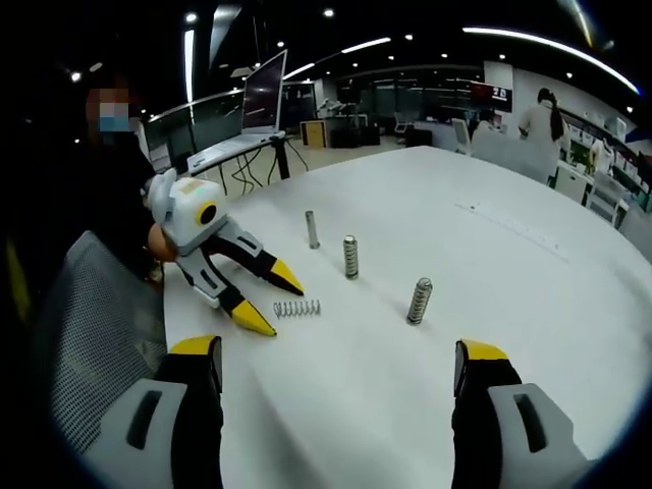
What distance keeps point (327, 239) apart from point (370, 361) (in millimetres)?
209

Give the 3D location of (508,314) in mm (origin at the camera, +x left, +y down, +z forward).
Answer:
(-209, 78, 187)

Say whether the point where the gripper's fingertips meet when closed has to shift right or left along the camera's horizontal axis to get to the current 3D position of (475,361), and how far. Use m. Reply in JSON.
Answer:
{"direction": "right", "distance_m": 0.057}

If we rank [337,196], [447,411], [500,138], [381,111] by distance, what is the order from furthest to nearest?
[381,111]
[500,138]
[337,196]
[447,411]

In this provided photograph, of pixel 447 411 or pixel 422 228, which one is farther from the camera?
pixel 422 228

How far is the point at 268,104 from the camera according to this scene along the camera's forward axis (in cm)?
48.2

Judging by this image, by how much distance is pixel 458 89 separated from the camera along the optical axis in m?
2.854

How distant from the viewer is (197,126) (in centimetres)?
390.2

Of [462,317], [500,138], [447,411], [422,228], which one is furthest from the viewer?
[500,138]

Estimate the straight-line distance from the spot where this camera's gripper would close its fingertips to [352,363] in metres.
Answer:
0.071

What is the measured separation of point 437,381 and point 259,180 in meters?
3.487

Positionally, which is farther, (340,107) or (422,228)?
(340,107)

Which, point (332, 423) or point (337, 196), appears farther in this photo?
point (337, 196)

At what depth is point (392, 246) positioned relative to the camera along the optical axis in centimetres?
31.6

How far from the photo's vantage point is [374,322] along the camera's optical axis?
21.5 cm

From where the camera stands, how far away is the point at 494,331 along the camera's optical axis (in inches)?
6.91

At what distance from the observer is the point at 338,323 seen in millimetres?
218

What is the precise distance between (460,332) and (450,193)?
39.5 centimetres

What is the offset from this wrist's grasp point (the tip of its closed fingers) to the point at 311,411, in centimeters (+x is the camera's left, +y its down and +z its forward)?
(2.3, 7.4, 1.9)

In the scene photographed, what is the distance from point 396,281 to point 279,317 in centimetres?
14.6

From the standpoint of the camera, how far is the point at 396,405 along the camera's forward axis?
14.0cm

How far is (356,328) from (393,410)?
9.4 centimetres

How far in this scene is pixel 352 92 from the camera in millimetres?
4473

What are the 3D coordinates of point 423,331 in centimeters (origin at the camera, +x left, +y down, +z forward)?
(-9.1, 8.4, 19.7)

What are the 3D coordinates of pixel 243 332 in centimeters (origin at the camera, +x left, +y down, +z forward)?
(10.0, 9.3, 21.4)

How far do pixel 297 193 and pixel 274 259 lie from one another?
32.1 centimetres

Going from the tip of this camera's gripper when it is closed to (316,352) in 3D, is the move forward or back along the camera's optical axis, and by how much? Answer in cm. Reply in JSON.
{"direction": "forward", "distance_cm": 6.6}
